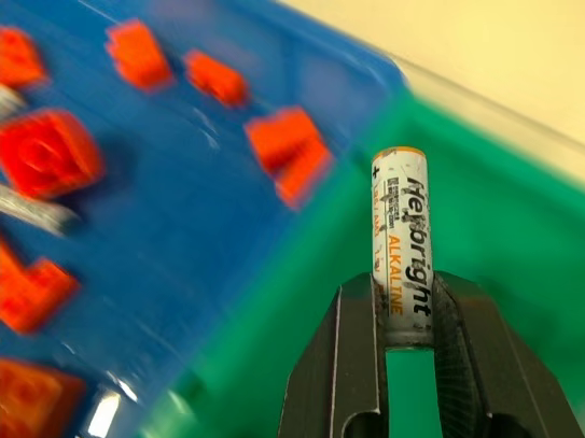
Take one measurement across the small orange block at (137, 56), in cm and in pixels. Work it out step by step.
True size ~ 2.5 cm
Opposite edges: (116, 67), (159, 46)
Size in the image = sqrt((159 - 116)**2 + (67 - 46)**2) = 48 px
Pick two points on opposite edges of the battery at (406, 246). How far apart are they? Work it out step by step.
True size ~ 1.3 cm
Opposite edges: (372, 247), (430, 246)
Size in the image = sqrt((430 - 372)**2 + (247 - 246)**2) = 58 px
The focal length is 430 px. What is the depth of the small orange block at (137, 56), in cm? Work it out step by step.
Depth = focal length * true size / size in the image = 430 * 2.5 / 48 = 22.4 cm
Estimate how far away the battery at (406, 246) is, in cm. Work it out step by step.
Depth = focal length * true size / size in the image = 430 * 1.3 / 58 = 9.6 cm
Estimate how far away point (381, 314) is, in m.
0.09
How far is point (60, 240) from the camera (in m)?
0.20
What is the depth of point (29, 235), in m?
0.20
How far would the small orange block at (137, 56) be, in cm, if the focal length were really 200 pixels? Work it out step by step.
Depth = focal length * true size / size in the image = 200 * 2.5 / 48 = 10.4 cm
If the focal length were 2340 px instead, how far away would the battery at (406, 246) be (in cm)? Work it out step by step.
Depth = focal length * true size / size in the image = 2340 * 1.3 / 58 = 52.4 cm
